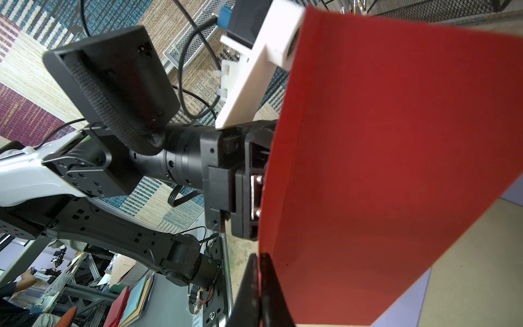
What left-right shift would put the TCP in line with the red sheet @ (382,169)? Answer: Probably 54 mm right.
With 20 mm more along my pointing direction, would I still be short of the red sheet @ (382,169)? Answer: no
